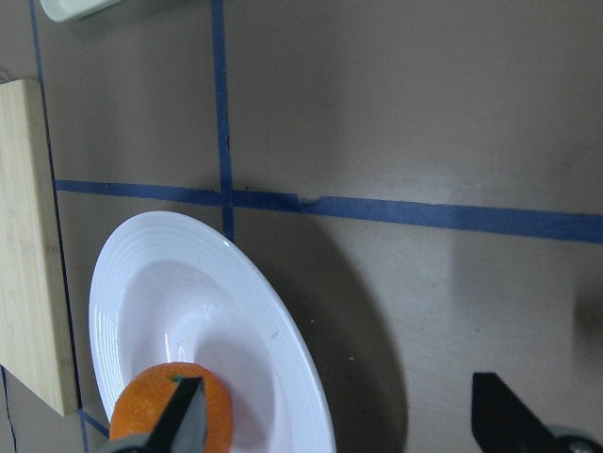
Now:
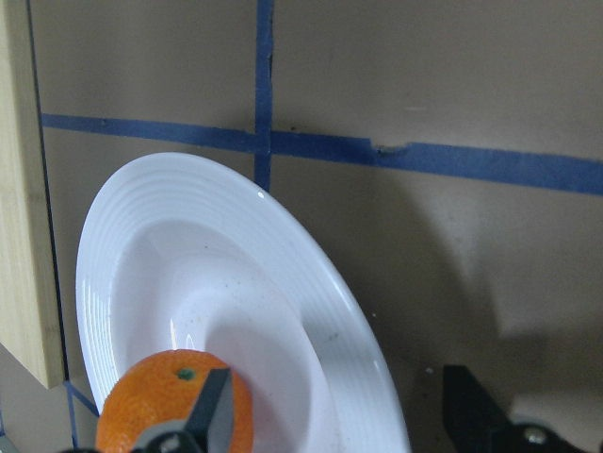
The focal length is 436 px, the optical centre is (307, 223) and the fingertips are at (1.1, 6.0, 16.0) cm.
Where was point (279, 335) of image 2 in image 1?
[248, 347]
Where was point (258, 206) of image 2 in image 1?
[223, 249]
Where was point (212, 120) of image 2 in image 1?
[190, 183]
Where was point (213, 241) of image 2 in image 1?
[194, 275]
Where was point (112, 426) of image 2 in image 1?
[122, 418]
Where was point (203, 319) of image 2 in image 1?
[191, 338]
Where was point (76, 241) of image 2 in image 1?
[87, 283]
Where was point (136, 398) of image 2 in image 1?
[139, 397]
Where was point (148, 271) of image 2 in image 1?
[146, 302]
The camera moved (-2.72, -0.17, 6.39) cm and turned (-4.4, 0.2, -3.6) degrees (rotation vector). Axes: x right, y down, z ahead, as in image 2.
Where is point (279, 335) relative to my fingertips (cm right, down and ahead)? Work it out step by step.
Match in image 1: (248, 347)
Lens distortion: small
Without the rotation = (248, 347) rotated by (4.4, -0.2, 3.6) degrees = (241, 308)
Disparity in x = 241 - 279 = -38 px
Pixels from centre = 241 - 307 = -66 px
Depth = (focal length * move right - pixels from centre * move ahead) / disparity = (436 * (-2.72) - (-66) * 6.39) / (-38) = (-1185.92 - (-421.74)) / (-38) = -764.18 / (-38) = 20.1 cm
Right of the camera = (x - centre x) * depth / focal length = (279 - 307) * 20.1 / 436 = -1.3 cm
Down from the camera = (y - centre y) * depth / focal length = (335 - 223) * 20.1 / 436 = 5.2 cm
From the fingertips = (right, down, depth) - fingertips = (-1.3, 5.2, 20.1) - (1.1, 6.0, 16.0) = (-2.4, -0.8, 4.1) cm
If I closed now, would that point be between the fingertips? no
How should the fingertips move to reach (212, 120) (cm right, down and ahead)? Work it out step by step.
Match in image 1: (190, 183)
Lens distortion: small
Without the rotation = (190, 183) rotated by (4.4, -0.2, 3.6) degrees = (191, 141)
Disparity in x = 191 - 212 = -21 px
Pixels from centre = 191 - 307 = -116 px
Depth = (focal length * move right - pixels from centre * move ahead) / disparity = (436 * (-2.72) - (-116) * 6.39) / (-21) = (-1185.92 - (-741.24)) / (-21) = -444.68 / (-21) = 21.2 cm
Right of the camera = (x - centre x) * depth / focal length = (212 - 307) * 21.2 / 436 = -4.6 cm
Down from the camera = (y - centre y) * depth / focal length = (120 - 223) * 21.2 / 436 = -5.0 cm
From the fingertips = (right, down, depth) - fingertips = (-4.6, -5.0, 21.2) - (1.1, 6.0, 16.0) = (-5.7, -11.0, 5.2) cm
If I closed now, would that point be between the fingertips? no
